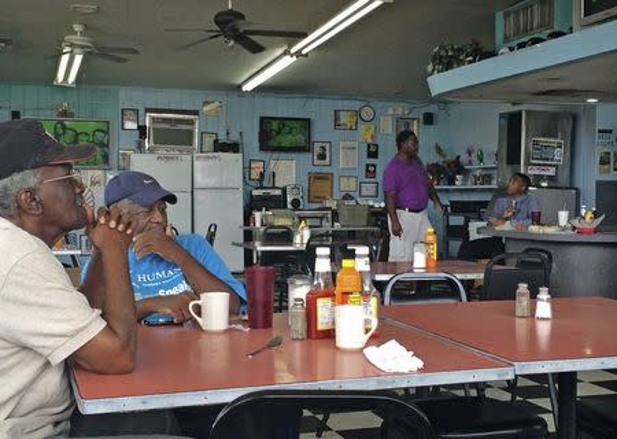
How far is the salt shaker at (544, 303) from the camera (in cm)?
251.6
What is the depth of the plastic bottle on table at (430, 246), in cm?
456.6
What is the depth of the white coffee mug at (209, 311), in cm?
224.8
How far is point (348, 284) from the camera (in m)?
2.123
